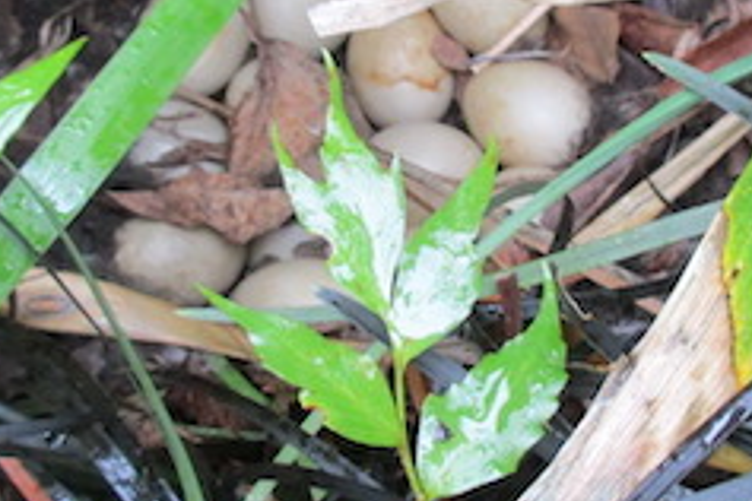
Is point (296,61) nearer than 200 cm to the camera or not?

Yes.

